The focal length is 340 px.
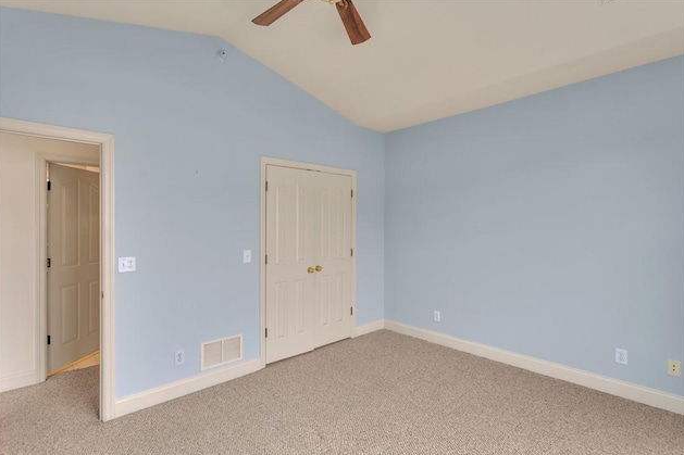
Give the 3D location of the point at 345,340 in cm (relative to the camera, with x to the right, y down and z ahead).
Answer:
(4, 136, 407)

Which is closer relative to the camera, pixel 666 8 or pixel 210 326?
pixel 666 8

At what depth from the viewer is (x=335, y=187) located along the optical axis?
157 inches

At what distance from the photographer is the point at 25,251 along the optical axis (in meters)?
2.93

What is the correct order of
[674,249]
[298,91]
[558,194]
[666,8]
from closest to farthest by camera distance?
1. [666,8]
2. [674,249]
3. [558,194]
4. [298,91]

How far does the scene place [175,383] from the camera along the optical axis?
9.05ft

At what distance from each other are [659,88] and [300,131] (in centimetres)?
302

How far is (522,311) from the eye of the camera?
10.8 ft

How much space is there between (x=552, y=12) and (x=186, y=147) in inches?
112

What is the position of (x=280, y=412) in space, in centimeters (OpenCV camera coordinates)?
(-46, 138, 252)

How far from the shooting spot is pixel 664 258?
8.31 feet

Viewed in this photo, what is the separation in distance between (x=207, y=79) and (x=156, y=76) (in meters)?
0.41

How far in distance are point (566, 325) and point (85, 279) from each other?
4.69 metres

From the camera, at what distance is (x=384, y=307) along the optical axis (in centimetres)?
455

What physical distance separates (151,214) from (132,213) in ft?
0.44

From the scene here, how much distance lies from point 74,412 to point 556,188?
14.1ft

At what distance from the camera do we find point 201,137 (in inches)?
115

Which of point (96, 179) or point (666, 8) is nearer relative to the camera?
point (666, 8)

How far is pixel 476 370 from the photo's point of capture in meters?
3.22

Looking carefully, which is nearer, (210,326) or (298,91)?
(210,326)

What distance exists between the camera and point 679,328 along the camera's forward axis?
8.16 feet

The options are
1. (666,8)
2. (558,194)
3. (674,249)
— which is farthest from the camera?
(558,194)

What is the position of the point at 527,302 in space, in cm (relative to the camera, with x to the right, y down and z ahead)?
(179, 72, 326)
